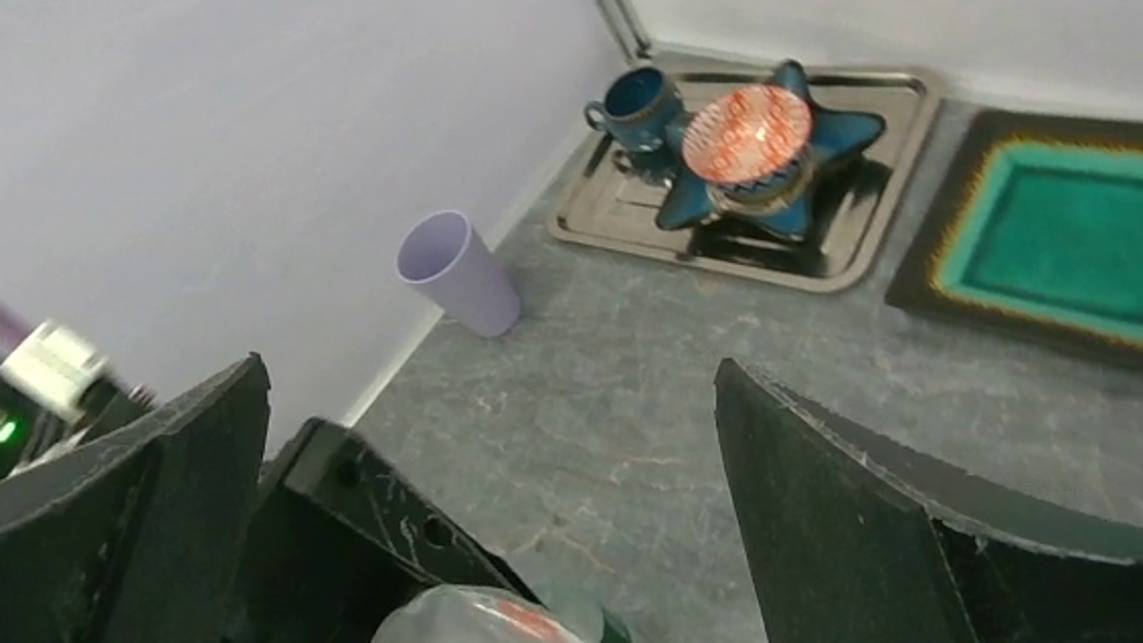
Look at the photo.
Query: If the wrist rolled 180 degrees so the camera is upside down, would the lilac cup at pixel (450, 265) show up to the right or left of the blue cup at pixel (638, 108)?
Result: right
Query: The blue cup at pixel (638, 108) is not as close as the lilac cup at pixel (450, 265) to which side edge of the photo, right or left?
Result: left
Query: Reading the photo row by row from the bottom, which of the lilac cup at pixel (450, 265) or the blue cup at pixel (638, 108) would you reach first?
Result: the lilac cup
